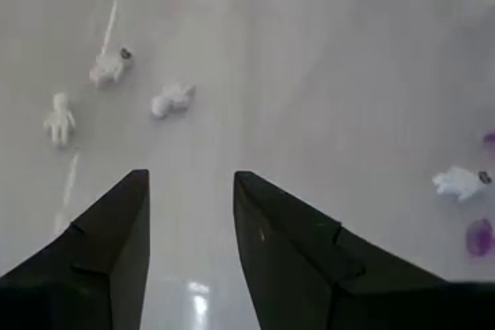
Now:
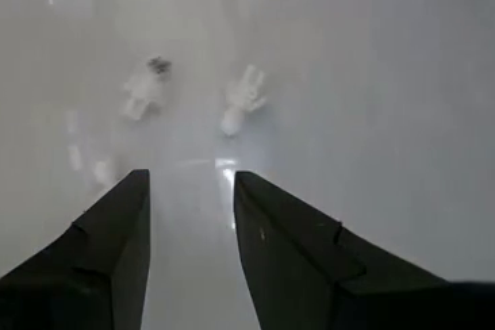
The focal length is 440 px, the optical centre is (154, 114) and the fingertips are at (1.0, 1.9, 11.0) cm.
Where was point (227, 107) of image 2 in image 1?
[159, 94]
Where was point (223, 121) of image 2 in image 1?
[154, 102]
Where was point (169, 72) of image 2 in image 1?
[131, 60]
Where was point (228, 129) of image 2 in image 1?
[155, 108]
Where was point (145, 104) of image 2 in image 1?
[105, 72]
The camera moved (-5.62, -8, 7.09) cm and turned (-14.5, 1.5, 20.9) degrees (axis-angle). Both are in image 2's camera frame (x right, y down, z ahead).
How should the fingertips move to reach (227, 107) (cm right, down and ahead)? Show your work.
In image 1: (159, 94)
Lens distortion: small
With the camera's turn undone = (159, 94) rotated by (14.5, -1.5, -20.9) degrees = (119, -17)
Disparity in y = -17 - 107 = -124 px
Pixels from centre = -17 - 114 = -131 px
Depth = (focal length · move down - pixels from centre · move ahead) / disparity = (440 · (-8) - (-131) · 7.09) / (-124) = (-3520 - (-928.79)) / (-124) = -2591.21 / (-124) = 20.9 cm
Right of the camera = (x - centre x) · depth / focal length = (227 - 154) · 20.9 / 440 = 3.5 cm
Down from the camera = (y - centre y) · depth / focal length = (107 - 114) · 20.9 / 440 = -0.3 cm
From the fingertips = (right, down, depth) - fingertips = (3.5, -0.3, 20.9) - (1.0, 1.9, 11.0) = (2.5, -2.2, 9.9) cm
Would closing now pinch that exact spot? no
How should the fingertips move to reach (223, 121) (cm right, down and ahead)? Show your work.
In image 1: (154, 102)
Lens distortion: small
With the camera's turn undone = (154, 102) rotated by (14.5, -1.5, -20.9) degrees = (117, -7)
Disparity in y = -7 - 121 = -128 px
Pixels from centre = -7 - 114 = -121 px
Depth = (focal length · move down - pixels from centre · move ahead) / disparity = (440 · (-8) - (-121) · 7.09) / (-128) = (-3520 - (-857.89)) / (-128) = -2662.11 / (-128) = 20.8 cm
Right of the camera = (x - centre x) · depth / focal length = (223 - 154) · 20.8 / 440 = 3.3 cm
Down from the camera = (y - centre y) · depth / focal length = (121 - 114) · 20.8 / 440 = 0.3 cm
From the fingertips = (right, down, depth) - fingertips = (3.3, 0.3, 20.8) - (1.0, 1.9, 11.0) = (2.3, -1.6, 9.8) cm
Would closing now pinch that exact spot? no
